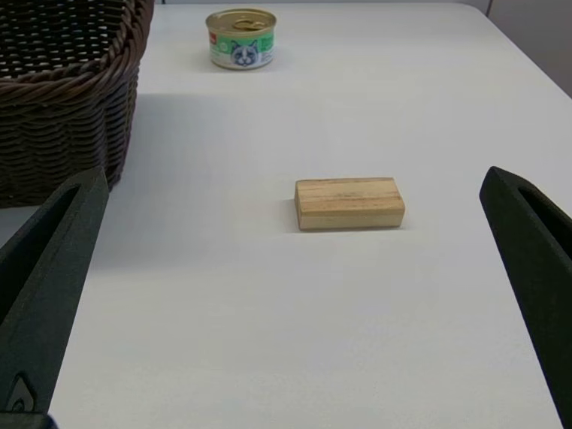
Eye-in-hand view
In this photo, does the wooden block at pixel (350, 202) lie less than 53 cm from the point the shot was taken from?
Yes
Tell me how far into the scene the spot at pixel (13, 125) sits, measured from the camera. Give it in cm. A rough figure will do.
It's about 27 cm away.
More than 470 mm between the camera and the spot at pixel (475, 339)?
No
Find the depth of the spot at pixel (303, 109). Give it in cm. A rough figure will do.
46 cm, roughly.
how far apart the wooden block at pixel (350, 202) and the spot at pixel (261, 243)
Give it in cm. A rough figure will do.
~7 cm
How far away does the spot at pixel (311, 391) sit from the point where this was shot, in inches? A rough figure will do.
Roughly 10 in from the viewpoint.
